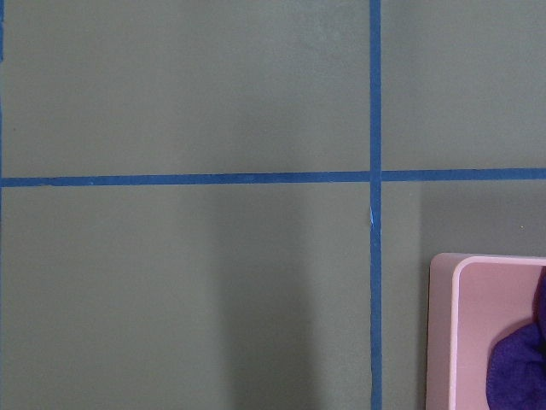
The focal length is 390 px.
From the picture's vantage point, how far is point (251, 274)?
1.287ft

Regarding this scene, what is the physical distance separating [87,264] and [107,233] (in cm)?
4.0

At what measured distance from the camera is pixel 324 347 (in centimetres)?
38.2

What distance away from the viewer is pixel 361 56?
1.235 feet

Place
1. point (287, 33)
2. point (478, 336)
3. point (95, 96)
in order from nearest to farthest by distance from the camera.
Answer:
point (478, 336), point (287, 33), point (95, 96)

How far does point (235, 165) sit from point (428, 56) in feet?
0.686

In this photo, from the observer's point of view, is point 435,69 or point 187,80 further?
point 187,80

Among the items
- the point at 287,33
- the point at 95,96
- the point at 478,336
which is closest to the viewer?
the point at 478,336

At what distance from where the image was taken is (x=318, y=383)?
1.256 feet

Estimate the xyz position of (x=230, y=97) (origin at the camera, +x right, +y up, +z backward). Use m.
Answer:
(-0.043, 0.106, -0.395)

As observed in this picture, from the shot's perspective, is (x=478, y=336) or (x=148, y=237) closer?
(x=478, y=336)

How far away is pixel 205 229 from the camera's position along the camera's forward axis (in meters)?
0.399

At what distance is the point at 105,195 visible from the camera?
0.415m

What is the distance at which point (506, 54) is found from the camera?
35.8cm

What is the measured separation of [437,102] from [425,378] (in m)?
0.257

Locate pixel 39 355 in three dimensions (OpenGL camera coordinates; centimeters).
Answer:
(-25.4, -16.5, -42.6)

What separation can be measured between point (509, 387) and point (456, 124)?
239 millimetres

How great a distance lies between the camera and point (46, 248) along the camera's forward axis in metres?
0.425

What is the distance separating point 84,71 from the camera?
1.374ft

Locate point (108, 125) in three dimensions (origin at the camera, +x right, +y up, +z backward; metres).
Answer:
(-0.174, 0.082, -0.415)

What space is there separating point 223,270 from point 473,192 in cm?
24.9

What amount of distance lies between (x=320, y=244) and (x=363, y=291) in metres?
0.060
